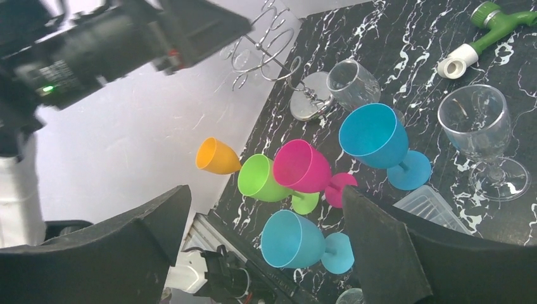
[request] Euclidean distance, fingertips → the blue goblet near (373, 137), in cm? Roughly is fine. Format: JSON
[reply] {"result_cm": 34}
